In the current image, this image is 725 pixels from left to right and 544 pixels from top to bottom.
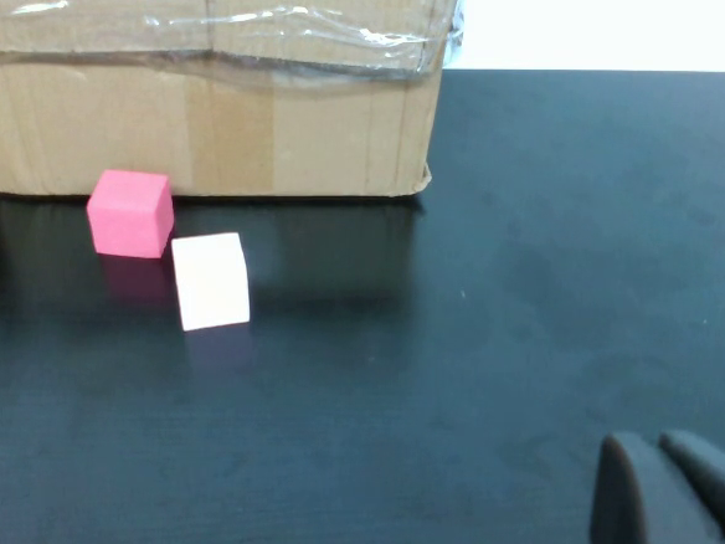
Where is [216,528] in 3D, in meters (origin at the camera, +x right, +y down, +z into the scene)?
(-0.063, 0.111, 0.325)

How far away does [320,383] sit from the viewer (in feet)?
1.283

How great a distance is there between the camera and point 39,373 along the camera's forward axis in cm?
38.1

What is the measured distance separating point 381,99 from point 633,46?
0.358 meters

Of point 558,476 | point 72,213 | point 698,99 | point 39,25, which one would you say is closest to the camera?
point 558,476

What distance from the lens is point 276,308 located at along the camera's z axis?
430 millimetres

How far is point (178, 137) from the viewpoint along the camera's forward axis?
0.471 meters

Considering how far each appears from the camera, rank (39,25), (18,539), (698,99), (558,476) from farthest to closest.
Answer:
(698,99)
(39,25)
(558,476)
(18,539)

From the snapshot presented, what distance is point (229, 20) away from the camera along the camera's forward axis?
41.5 centimetres

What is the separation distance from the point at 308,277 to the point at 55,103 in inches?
7.12

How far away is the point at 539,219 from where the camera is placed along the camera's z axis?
517 mm

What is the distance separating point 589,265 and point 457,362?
0.424ft

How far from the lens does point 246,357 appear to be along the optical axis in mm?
400

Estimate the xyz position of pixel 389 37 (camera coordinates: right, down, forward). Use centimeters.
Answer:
(1.5, -13.2, 43.0)

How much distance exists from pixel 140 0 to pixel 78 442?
230 millimetres

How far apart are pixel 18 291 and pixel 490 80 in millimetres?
426

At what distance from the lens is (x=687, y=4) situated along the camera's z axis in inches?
27.36

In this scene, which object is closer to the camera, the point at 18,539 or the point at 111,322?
the point at 18,539

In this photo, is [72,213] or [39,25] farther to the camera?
[72,213]

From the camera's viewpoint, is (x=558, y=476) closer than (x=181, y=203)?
Yes

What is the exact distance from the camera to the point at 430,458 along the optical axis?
1.188ft

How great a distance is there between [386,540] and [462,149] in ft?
1.085

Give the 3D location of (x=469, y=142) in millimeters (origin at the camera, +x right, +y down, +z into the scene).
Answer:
(83, -100, 583)
